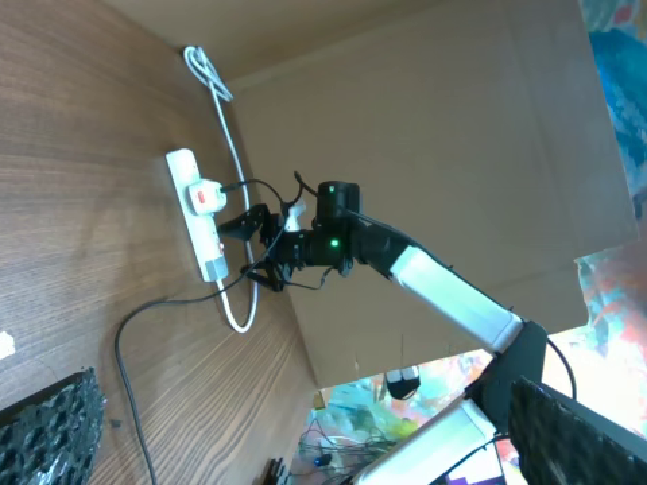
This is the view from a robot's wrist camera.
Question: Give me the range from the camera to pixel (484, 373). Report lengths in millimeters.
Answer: 544 millimeters

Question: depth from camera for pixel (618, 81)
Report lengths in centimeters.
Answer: 223.4 centimeters

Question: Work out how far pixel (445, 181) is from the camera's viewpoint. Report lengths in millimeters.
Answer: 976 millimeters

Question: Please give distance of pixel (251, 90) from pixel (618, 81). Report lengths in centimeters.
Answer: 211.6 centimeters

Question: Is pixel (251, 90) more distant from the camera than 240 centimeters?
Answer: no

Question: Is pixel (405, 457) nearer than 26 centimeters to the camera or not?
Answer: no

